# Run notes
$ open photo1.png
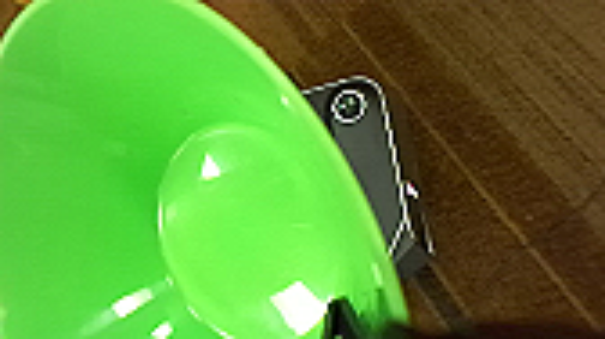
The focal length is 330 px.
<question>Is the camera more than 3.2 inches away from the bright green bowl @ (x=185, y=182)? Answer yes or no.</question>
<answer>Yes</answer>
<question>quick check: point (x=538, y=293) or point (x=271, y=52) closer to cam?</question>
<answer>Of point (x=538, y=293) and point (x=271, y=52), the lower depth value goes to point (x=538, y=293).</answer>
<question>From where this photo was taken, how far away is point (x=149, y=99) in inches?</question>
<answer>Point (x=149, y=99) appears at a camera distance of 6.4 inches.</answer>
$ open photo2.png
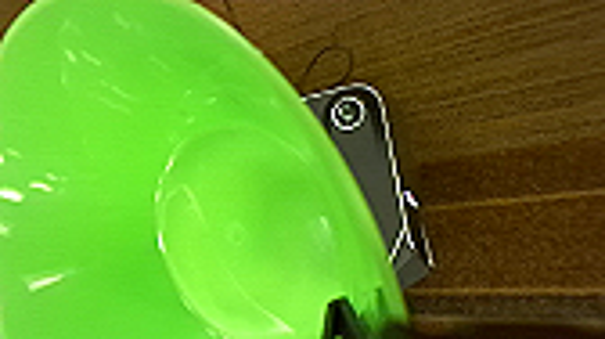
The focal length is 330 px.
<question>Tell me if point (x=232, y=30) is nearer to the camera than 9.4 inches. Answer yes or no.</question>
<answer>Yes</answer>
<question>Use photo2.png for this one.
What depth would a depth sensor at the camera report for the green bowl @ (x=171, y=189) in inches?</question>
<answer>Looking through the camera, the green bowl @ (x=171, y=189) is about 6.8 inches away.</answer>
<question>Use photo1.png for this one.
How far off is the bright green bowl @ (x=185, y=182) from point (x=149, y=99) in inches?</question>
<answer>The direct distance between point (x=149, y=99) and the bright green bowl @ (x=185, y=182) works out to 1.9 inches.</answer>
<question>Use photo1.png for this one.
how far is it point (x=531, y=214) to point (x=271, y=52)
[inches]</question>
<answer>The distance from point (x=531, y=214) to point (x=271, y=52) is 30.6 inches.</answer>
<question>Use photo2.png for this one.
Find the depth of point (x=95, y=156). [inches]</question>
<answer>Point (x=95, y=156) sits 6.2 inches from the camera.</answer>
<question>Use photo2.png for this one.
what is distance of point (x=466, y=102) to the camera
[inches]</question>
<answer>The z-distance from the camera to point (x=466, y=102) is 29.7 inches.</answer>
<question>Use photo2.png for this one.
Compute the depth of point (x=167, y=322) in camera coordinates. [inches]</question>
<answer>By my estimate, point (x=167, y=322) is 6.7 inches from the camera.</answer>
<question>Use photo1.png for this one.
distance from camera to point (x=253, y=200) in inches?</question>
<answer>The camera is separated from point (x=253, y=200) by 6.7 inches.</answer>
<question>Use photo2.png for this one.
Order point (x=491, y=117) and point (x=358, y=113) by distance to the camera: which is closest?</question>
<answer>In the comparison between point (x=491, y=117) and point (x=358, y=113), the closer to the camera is point (x=358, y=113).</answer>
